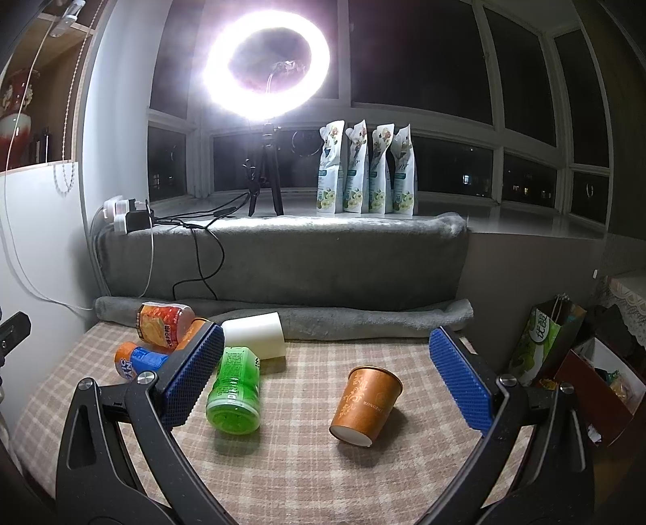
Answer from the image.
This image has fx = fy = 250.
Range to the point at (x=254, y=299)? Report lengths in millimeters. 460 mm
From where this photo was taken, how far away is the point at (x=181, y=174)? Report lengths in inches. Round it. 40 in
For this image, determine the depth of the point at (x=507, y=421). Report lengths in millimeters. 45 mm
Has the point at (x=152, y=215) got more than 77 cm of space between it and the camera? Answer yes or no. no
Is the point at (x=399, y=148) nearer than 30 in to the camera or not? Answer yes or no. yes
